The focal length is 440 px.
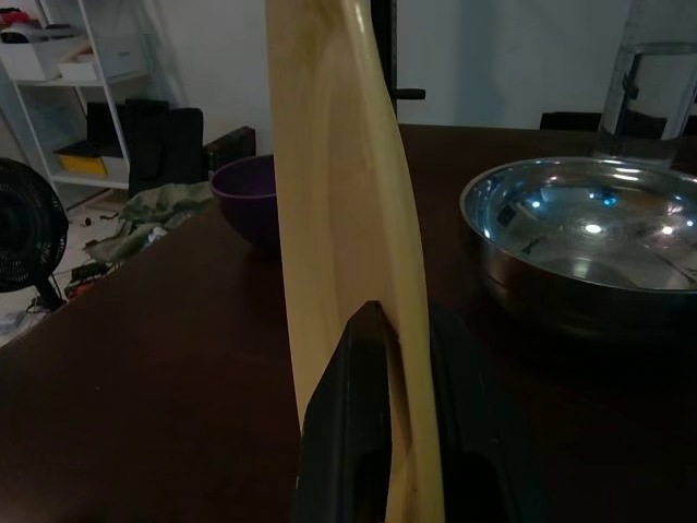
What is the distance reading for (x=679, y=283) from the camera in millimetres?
250

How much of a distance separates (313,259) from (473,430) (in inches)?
4.46

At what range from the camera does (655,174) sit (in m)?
0.281

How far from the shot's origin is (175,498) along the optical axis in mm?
186

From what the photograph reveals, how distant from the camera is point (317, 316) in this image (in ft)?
0.580

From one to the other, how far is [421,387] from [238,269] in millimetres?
296

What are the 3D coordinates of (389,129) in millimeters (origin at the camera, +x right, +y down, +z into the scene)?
(6, -20, 67)

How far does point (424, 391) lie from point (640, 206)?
11.09 inches

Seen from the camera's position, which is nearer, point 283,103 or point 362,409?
point 362,409

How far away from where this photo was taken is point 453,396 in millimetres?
69

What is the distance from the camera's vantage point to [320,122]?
137mm

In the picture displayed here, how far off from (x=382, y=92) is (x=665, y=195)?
0.285 meters

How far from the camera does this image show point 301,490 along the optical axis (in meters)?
0.061

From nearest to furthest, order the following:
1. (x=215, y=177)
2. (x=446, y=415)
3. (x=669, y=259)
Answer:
(x=446, y=415)
(x=669, y=259)
(x=215, y=177)

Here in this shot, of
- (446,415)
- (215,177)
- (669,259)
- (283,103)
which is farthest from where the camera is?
(215,177)

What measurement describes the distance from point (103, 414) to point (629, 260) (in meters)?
0.315

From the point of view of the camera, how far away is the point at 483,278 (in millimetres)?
254

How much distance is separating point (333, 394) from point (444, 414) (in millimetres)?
18

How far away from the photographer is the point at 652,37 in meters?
0.386

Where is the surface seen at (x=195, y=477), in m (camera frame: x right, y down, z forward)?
(-0.067, 0.094, 0.193)

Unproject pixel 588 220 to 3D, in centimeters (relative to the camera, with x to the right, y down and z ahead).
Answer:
(16.1, -2.8, 29.7)

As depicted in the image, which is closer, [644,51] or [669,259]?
[669,259]

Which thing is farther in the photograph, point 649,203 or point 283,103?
point 649,203
